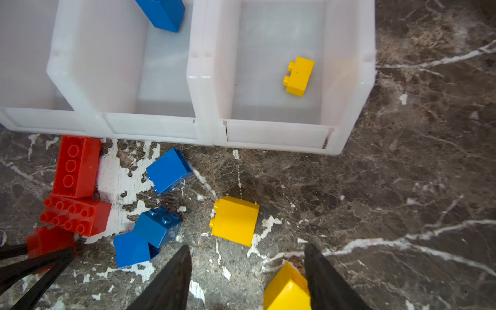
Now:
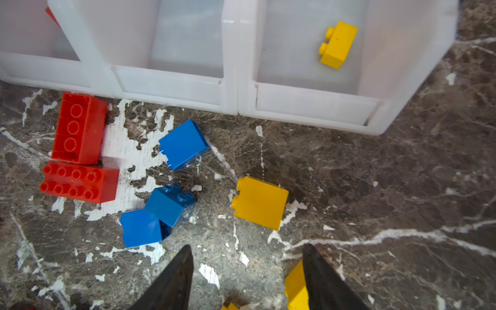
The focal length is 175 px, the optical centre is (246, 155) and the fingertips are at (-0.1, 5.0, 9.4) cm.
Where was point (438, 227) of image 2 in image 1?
[402, 236]
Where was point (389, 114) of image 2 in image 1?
[340, 138]
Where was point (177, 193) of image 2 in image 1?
[162, 215]
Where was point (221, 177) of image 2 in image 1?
[203, 198]
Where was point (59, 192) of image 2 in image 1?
[56, 223]
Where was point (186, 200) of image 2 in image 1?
[170, 222]
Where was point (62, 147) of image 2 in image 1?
[61, 183]
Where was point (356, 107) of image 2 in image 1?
[313, 133]
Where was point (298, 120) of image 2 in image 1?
[265, 147]
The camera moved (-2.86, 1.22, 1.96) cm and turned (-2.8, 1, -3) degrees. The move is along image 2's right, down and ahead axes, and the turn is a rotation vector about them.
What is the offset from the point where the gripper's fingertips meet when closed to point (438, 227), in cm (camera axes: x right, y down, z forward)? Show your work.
Match in image 1: (402, 236)
Lens distortion: small
With the camera's turn undone = (402, 236) rotated by (2.8, -1, 3) degrees = (389, 232)
Shift in x = 389 - 438 = -49 px
Pixels from centre = 389 - 246 = 143 px
Depth = (focal length · move right - pixels from centre · move ahead) / shift = (175 · (-2.86) - 143 · 1.96) / (-49) = (-500.5 - 280.28) / (-49) = -780.78 / (-49) = 15.9 cm
Right of the camera ≈ 17.6 cm
Down from the camera ≈ 6.2 cm
From the fingertips = (right, down, depth) - fingertips = (17.6, 6.2, 15.9) - (-0.1, 5.0, 9.4) = (17.7, 1.2, 6.5) cm
Is that point where the fingertips would close? no
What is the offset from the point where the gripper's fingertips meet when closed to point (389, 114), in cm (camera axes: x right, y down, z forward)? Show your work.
Match in image 1: (340, 138)
Lens distortion: small
With the camera's turn undone = (340, 138) rotated by (2.8, -1, 3) degrees = (338, 134)
Shift in x = 338 - 389 = -51 px
Pixels from centre = 338 - 246 = 92 px
Depth = (focal length · move right - pixels from centre · move ahead) / shift = (175 · (-2.86) - 92 · 1.96) / (-51) = (-500.5 - 180.32) / (-51) = -680.82 / (-51) = 13.3 cm
Right of the camera ≈ 10.9 cm
Down from the camera ≈ -2.9 cm
From the fingertips = (right, down, depth) - fingertips = (10.9, -2.9, 13.3) - (-0.1, 5.0, 9.4) = (11.0, -7.9, 3.9) cm
Is that point where the fingertips would close? no
